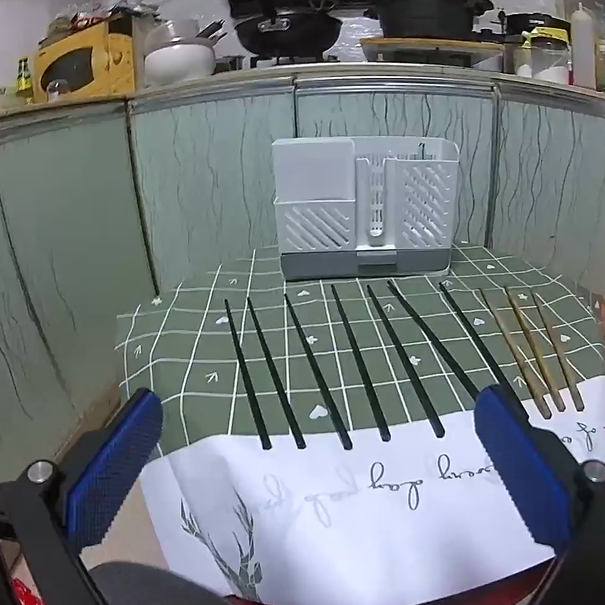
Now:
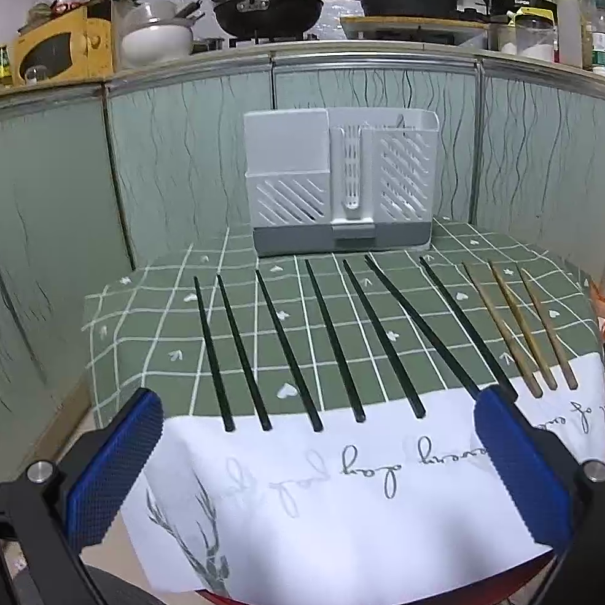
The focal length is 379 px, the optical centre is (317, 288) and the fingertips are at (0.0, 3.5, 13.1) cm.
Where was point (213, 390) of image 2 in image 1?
[250, 411]
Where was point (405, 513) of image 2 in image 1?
[425, 523]
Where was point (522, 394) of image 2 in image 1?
[532, 415]
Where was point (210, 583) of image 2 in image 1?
[241, 588]
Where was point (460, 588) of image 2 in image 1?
[470, 590]
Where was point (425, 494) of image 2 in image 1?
[444, 506]
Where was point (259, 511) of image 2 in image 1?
[295, 522]
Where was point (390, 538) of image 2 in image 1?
[411, 546]
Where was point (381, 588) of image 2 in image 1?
[398, 590]
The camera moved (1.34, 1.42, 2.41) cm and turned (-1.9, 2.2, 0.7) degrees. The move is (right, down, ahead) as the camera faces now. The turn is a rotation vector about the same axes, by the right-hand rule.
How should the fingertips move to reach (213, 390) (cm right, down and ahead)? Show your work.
In image 1: (250, 411)
Lens distortion: too large to triangulate
Depth ~ 28.0 cm
Right of the camera ~ -8.0 cm
Down from the camera ~ 8.0 cm
Offset = (right, down, depth) - fingertips = (-8.0, 8.0, 28.0) - (0.0, 3.5, 13.1) = (-8.0, 4.5, 14.9) cm
Would closing now pinch that exact spot? no
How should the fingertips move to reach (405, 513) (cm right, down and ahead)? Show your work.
In image 1: (425, 523)
Lens distortion: too large to triangulate
Depth ~ 18.4 cm
Right of the camera ~ 5.0 cm
Down from the camera ~ 12.8 cm
Offset = (right, down, depth) - fingertips = (5.0, 12.8, 18.4) - (0.0, 3.5, 13.1) = (5.0, 9.3, 5.3) cm
Would closing now pinch that exact spot? no
